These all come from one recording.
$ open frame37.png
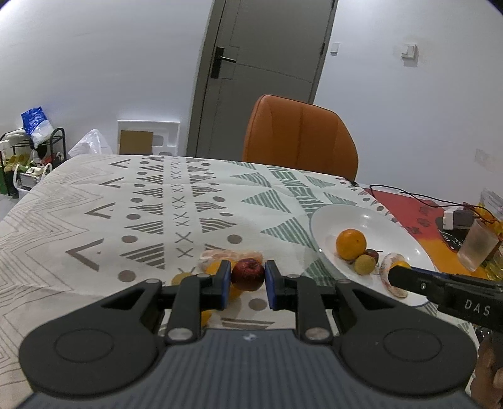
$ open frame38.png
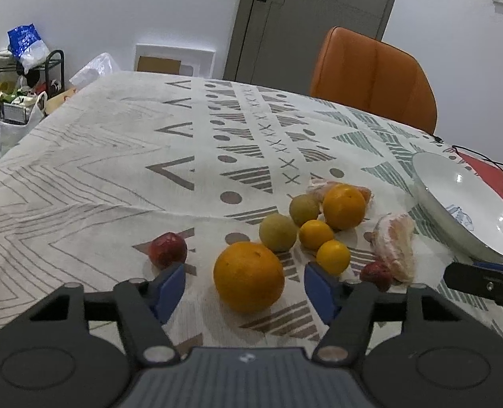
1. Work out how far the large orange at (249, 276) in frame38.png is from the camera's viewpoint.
The z-distance from the camera to the large orange at (249, 276) in frame38.png is 0.156 meters.
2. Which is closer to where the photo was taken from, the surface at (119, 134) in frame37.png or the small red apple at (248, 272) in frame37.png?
Of the surface at (119, 134) in frame37.png and the small red apple at (248, 272) in frame37.png, the one in front from the camera's view is the small red apple at (248, 272) in frame37.png.
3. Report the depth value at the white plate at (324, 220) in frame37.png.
The distance between the lens and the white plate at (324, 220) in frame37.png is 0.319 meters.
